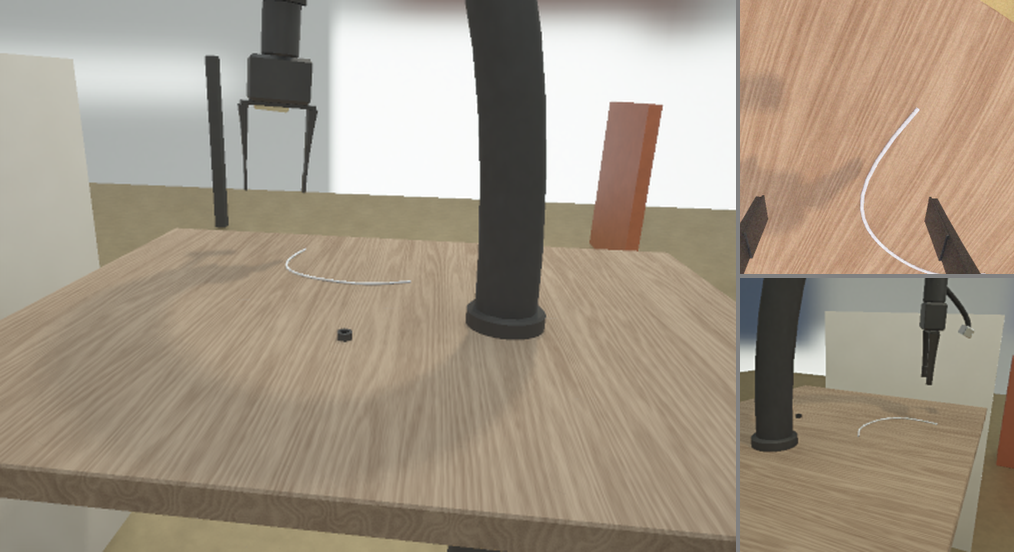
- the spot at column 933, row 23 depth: 0.205 m
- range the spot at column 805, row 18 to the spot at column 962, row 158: 0.181 m
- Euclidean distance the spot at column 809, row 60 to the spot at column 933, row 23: 0.104 m
